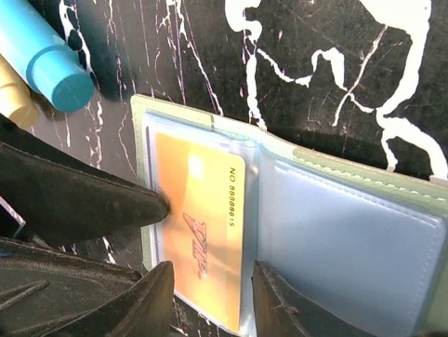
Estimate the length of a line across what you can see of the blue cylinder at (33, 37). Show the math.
Real size ≈ 2.9 cm
Edges: (8, 61), (47, 24)
Size in the image = √((47 - 8)² + (61 - 24)²) = 54 px
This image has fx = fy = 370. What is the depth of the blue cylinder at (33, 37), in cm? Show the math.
Distance from the camera = focal length × real size / size in the image = 370 × 2.9 / 54 = 19.9 cm
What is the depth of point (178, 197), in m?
0.168
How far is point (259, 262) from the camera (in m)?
0.141
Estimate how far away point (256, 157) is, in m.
0.132
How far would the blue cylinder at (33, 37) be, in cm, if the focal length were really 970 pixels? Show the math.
Distance from the camera = focal length × real size / size in the image = 970 × 2.9 / 54 = 52.1 cm
